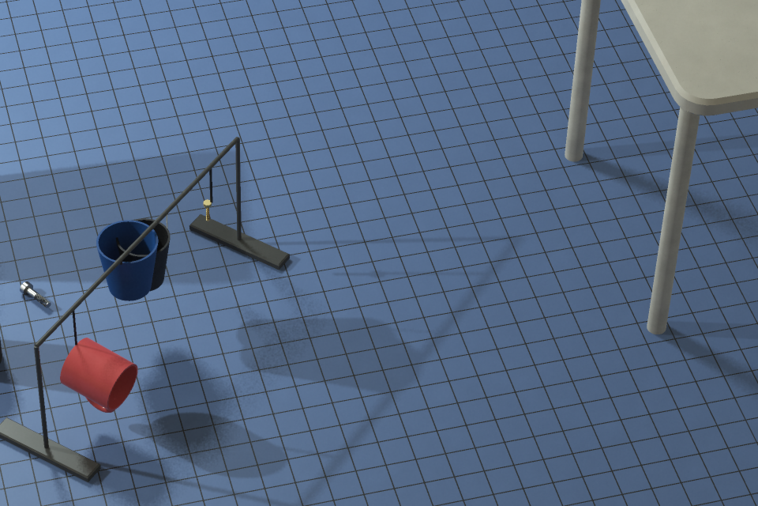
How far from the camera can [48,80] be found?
3.968 m

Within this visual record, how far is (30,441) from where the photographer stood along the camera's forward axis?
3416mm

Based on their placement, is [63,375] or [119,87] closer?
[63,375]

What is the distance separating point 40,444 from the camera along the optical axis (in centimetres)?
341.2

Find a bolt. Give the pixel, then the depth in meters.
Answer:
(29, 290), 3.617 meters

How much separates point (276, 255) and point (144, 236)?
12.61 inches

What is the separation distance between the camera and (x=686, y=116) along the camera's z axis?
3.311 m

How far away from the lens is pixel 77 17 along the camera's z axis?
4080 mm

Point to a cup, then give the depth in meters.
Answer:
(128, 273), 3.411 meters

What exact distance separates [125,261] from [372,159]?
54.8 cm

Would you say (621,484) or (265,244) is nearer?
(621,484)

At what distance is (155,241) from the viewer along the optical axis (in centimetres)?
343.4

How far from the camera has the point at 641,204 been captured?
3802mm

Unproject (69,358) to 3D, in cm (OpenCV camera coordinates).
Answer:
(-42.0, 14.3, 335.9)

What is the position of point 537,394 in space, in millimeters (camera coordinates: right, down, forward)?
(225, 200, 3520)

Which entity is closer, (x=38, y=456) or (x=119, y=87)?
(x=38, y=456)

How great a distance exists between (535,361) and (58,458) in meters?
0.696

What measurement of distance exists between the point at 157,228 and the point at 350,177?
1.440 ft

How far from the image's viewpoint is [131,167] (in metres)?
3.830
